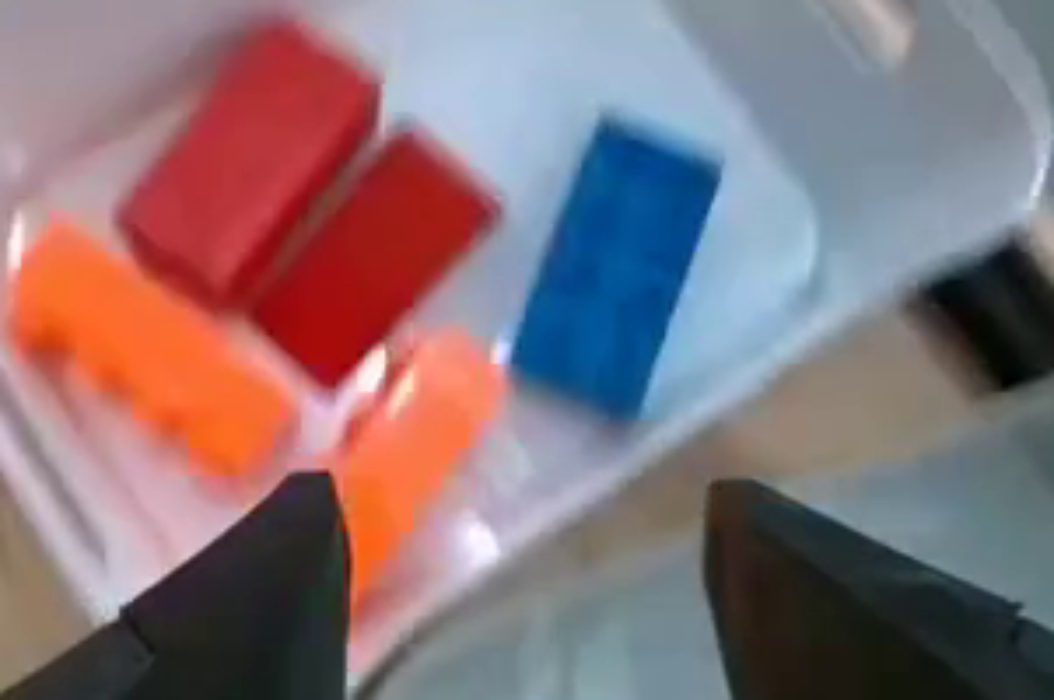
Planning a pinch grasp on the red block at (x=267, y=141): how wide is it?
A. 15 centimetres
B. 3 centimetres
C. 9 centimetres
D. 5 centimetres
B.
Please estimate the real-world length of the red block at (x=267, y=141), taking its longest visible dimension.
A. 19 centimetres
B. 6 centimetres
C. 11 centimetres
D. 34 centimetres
B.
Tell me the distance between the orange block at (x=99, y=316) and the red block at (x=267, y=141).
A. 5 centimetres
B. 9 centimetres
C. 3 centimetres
A.
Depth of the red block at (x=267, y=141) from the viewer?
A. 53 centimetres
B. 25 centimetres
B.
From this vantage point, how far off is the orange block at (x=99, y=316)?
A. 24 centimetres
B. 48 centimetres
A.
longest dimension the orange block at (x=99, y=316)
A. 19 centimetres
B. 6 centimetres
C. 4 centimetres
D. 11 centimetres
B.
